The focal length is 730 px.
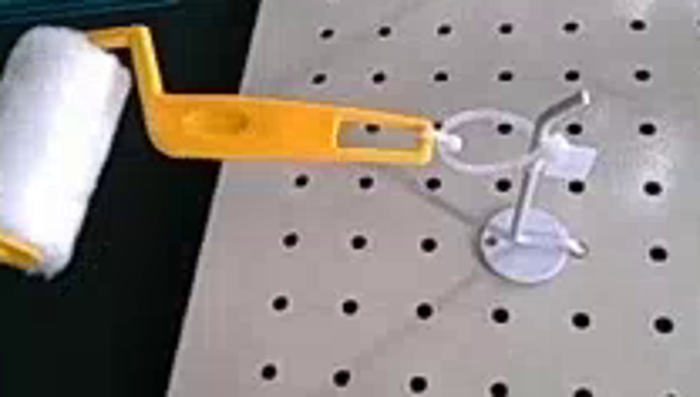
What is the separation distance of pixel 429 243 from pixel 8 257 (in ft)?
0.521

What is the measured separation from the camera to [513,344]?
0.888ft

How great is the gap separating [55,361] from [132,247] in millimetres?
61

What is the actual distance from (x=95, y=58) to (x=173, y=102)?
38 mm

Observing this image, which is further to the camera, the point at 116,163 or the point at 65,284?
the point at 116,163

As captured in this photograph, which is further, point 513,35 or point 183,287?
point 513,35

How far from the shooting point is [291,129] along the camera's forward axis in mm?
229

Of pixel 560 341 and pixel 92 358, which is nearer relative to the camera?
pixel 560 341

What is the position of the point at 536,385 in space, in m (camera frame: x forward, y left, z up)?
(0.262, -0.066, -0.067)

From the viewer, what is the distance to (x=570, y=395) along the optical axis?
25.9 centimetres

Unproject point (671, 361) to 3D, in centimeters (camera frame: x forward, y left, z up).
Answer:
(26.0, -11.2, -5.8)

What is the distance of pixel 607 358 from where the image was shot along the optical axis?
26.3cm

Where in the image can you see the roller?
[99,136]

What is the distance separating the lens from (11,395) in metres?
0.301

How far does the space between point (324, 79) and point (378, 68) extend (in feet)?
0.087

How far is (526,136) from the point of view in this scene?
317 millimetres

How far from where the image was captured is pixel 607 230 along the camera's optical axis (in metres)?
0.289

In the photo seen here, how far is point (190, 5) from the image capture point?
16.22 inches
